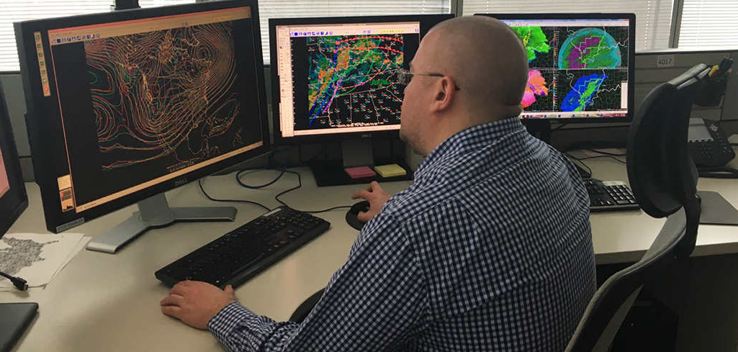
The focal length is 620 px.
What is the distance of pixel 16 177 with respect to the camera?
129cm

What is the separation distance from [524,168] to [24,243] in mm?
1172

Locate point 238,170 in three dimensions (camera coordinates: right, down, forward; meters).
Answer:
(-0.43, -0.02, 2.06)

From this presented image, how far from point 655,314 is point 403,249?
120 centimetres

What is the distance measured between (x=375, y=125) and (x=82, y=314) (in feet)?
3.41

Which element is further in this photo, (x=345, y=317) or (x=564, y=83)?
(x=564, y=83)

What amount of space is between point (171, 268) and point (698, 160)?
1677 mm

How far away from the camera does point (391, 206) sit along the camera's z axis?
1.00 metres

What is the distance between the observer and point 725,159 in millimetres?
2037

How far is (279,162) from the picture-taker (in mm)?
2108

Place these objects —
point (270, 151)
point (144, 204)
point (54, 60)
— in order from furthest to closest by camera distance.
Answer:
point (270, 151), point (144, 204), point (54, 60)

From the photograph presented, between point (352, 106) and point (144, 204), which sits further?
point (352, 106)

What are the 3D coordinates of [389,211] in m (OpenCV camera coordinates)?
(0.03, 0.06, 0.97)

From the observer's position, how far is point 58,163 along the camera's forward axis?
1.26 meters

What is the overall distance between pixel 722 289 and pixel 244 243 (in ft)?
4.37

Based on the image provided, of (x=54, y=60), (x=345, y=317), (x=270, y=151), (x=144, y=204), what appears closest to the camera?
(x=345, y=317)

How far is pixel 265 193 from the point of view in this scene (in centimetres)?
185

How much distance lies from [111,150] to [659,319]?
5.07 feet

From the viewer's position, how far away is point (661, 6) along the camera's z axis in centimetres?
287

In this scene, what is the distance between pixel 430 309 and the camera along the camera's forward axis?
95cm

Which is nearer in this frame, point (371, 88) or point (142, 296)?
point (142, 296)

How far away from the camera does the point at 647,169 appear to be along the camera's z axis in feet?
3.07

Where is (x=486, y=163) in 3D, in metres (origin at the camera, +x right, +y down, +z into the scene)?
(0.19, -0.02, 1.03)
